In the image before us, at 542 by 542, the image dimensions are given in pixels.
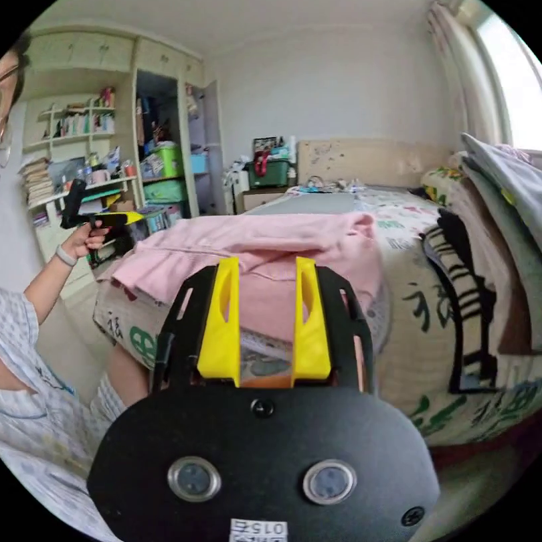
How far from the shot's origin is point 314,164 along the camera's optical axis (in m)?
2.19

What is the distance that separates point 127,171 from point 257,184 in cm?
163.5

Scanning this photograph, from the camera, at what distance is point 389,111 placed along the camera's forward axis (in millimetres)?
1573

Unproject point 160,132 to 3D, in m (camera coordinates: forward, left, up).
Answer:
(2.003, 1.604, 1.984)

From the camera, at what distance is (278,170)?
2.14 metres

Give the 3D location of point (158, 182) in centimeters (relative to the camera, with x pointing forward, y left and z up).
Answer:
(205.7, 148.6, 115.4)

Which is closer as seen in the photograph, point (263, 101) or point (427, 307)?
point (427, 307)

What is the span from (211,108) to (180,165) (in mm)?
1117

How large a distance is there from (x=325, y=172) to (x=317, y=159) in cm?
19.8

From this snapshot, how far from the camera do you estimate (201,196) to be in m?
2.87

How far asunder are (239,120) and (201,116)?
76.0 cm

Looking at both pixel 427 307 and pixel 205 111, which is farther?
pixel 205 111

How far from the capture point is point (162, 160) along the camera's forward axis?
78.42 inches

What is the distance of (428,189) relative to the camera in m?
1.28

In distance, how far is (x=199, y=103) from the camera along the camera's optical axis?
220.5 centimetres

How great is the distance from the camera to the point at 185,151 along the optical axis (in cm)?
210.5

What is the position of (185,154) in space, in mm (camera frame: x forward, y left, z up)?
(2122, 1172, 1571)

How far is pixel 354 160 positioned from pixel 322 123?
2.145ft

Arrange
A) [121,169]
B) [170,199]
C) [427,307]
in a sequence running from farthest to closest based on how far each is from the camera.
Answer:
[170,199] > [121,169] > [427,307]

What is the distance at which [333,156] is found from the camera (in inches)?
81.66

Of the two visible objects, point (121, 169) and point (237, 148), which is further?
point (237, 148)

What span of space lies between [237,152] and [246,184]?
2.291 feet

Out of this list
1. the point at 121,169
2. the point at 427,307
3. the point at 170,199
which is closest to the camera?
the point at 427,307
